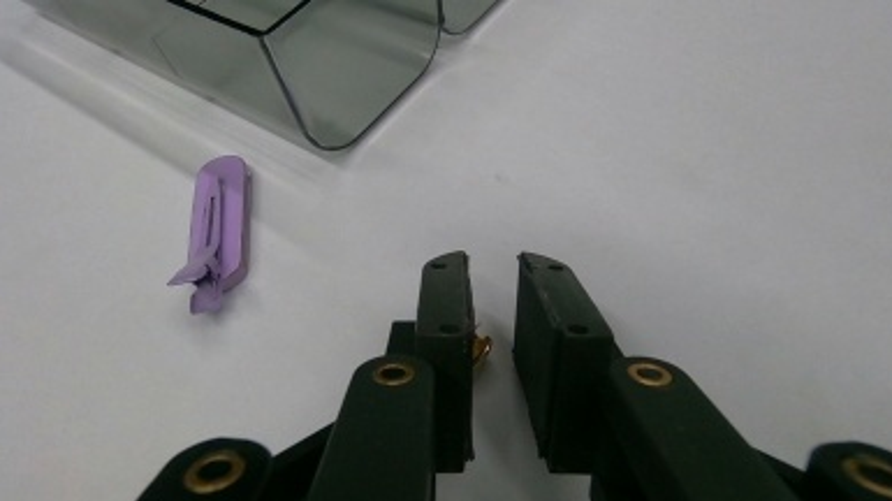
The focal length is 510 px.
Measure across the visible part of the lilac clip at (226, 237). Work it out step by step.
True span ≈ 1.7 cm
Opposite edges: (191, 228), (249, 243)
Span in the image = √((249 - 191)² + (243 - 228)²) = 60 px
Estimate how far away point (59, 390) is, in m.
0.122
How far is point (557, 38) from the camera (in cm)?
16.7
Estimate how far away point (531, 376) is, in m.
0.085
